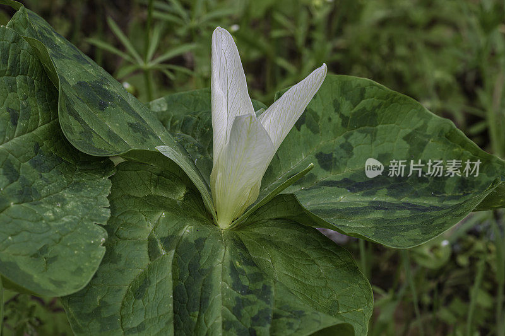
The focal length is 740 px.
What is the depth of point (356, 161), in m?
0.290
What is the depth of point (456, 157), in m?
0.286
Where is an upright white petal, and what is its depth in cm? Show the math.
Pixel: (226, 87)
Endpoints: (214, 163), (226, 31)
Span in pixels = sqrt((226 - 214)**2 + (163 - 31)**2) = 133 px
Physical span ~ 4.5 cm
Distance from the camera = focal length * physical span / span in pixels = 740 * 4.5 / 133 = 25.0 cm
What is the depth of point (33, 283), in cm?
20.8
